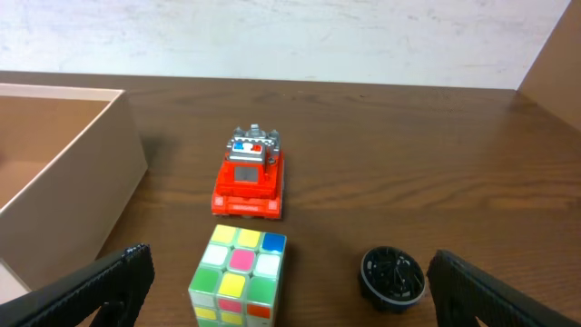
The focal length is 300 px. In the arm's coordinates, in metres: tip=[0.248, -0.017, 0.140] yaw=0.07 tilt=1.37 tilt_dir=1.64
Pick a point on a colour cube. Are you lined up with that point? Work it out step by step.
Colour cube: pixel (234, 285)
Spot straight below the gripper: below the picture
Gap right in the picture ~ -0.034 m
Gap up in the picture ~ 0.049 m
Picture right, in the arm's axes = (cos(yaw), sin(yaw)) = (cos(0.07), sin(0.07)) = (0.998, 0.070)
Picture up, in the arm's axes = (-sin(yaw), cos(yaw)) = (-0.070, 0.998)
Move = gap right * picture right + gap up * picture up = -0.034 * (0.998, 0.070) + 0.049 * (-0.070, 0.998) = (-0.037, 0.047) m
Goal = tip + move = (0.248, -0.017) + (-0.037, 0.047) = (0.211, 0.030) m
Length of the move = sqrt((-0.037)**2 + 0.047**2) = 0.060 m
Lined up (within 0.02 m)? 0.060 >= 0.02, so no
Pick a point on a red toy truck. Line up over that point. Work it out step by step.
Red toy truck: pixel (247, 195)
Spot straight below the gripper: below the picture
Gap right in the picture ~ -0.039 m
Gap up in the picture ~ 0.157 m
Picture right, in the arm's axes = (cos(yaw), sin(yaw)) = (cos(0.07), sin(0.07)) = (0.998, 0.070)
Picture up, in the arm's axes = (-sin(yaw), cos(yaw)) = (-0.070, 0.998)
Move = gap right * picture right + gap up * picture up = -0.039 * (0.998, 0.070) + 0.157 * (-0.070, 0.998) = (-0.050, 0.154) m
Goal = tip + move = (0.248, -0.017) + (-0.050, 0.154) = (0.198, 0.137) m
Length of the move = sqrt((-0.050)**2 + 0.154**2) = 0.162 m
Lined up before the move (within 0.02 m)? 0.162 >= 0.02, so no
